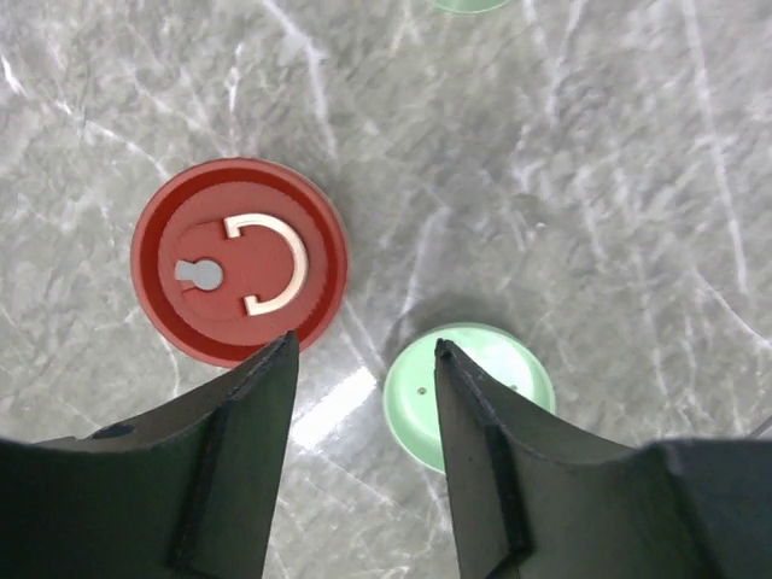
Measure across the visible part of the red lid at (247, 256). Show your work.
Actual size ≈ 11.4 cm
Opposite edges: (134, 284), (343, 234)
Size in pixels = √((343 − 134)² + (284 − 234)²) = 215 px
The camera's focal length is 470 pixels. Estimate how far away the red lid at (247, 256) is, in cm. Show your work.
Depth = focal length × actual size ÷ size in pixels = 470 × 11.4 ÷ 215 = 24.9 cm
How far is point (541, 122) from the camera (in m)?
0.320
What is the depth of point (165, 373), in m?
0.325
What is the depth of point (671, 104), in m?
0.327
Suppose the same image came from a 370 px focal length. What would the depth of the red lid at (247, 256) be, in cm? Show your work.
Depth = focal length × actual size ÷ size in pixels = 370 × 11.4 ÷ 215 = 19.6 cm
